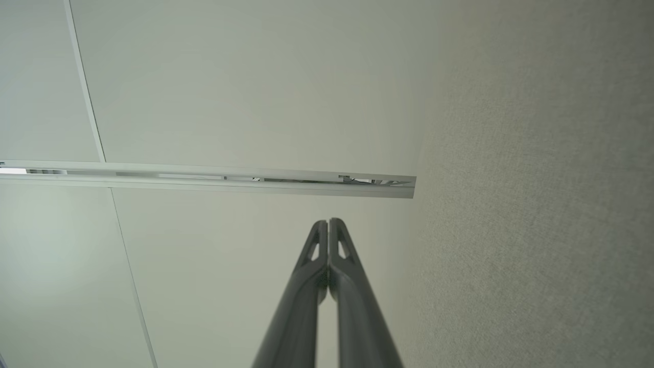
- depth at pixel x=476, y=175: 254 millimetres.
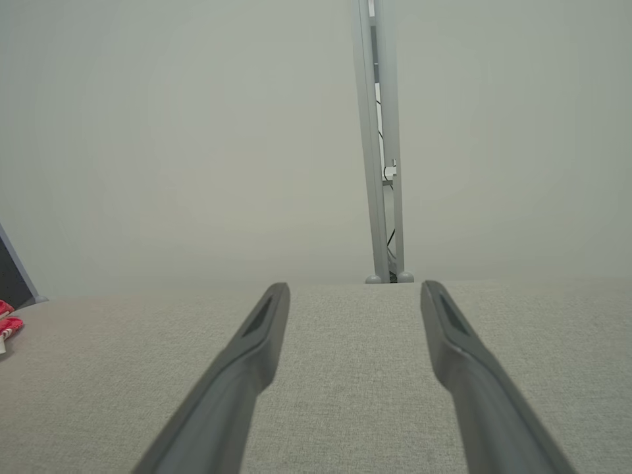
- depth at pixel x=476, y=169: 628 millimetres.
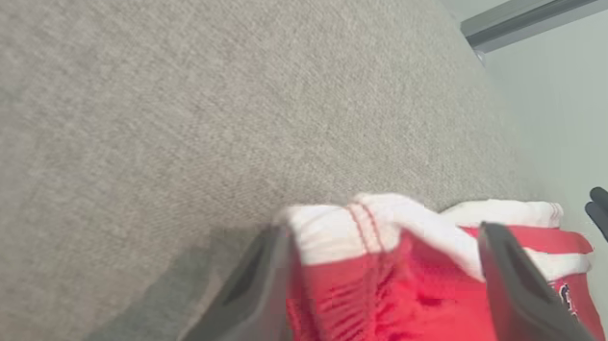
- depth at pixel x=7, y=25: 118 millimetres.
